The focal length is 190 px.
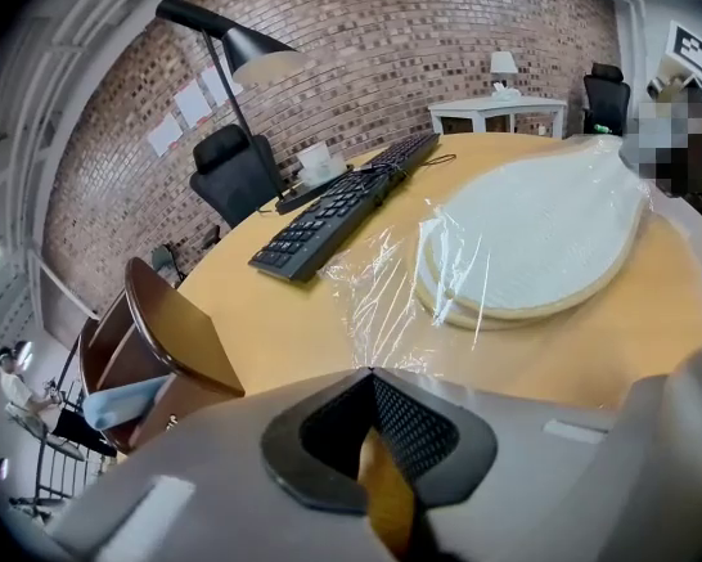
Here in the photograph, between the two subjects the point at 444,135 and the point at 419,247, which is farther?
the point at 444,135

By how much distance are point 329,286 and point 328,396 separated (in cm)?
11.8

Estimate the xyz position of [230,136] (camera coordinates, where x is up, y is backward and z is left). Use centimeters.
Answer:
(80.6, -86.1, 70.1)

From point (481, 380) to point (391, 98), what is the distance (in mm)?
1677

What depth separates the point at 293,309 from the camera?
18.7 centimetres

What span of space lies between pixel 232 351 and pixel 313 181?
0.369 meters

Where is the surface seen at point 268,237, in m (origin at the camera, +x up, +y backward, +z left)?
(0.080, -0.345, 0.155)

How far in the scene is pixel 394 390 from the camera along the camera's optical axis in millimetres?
84

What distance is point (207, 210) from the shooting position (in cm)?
145.9

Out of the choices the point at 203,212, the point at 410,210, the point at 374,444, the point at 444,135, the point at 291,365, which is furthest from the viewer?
the point at 203,212

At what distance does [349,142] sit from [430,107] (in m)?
0.676

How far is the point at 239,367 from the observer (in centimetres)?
16.6

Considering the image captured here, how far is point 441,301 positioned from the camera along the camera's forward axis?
12.9cm

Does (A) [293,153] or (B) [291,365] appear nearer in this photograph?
(B) [291,365]

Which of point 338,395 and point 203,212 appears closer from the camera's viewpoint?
point 338,395

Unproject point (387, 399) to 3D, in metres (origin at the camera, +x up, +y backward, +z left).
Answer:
(-0.060, -0.088, -0.018)

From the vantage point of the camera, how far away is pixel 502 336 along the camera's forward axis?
0.095 meters

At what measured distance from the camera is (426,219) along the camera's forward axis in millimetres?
184

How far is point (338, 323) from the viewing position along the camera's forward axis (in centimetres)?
15.4

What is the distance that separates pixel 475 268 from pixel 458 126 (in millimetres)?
1786

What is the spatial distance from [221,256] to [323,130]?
1.286 metres

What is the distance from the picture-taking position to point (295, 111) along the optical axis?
3.480 feet

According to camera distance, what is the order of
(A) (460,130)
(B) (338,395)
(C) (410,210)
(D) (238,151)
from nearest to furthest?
(B) (338,395), (C) (410,210), (D) (238,151), (A) (460,130)
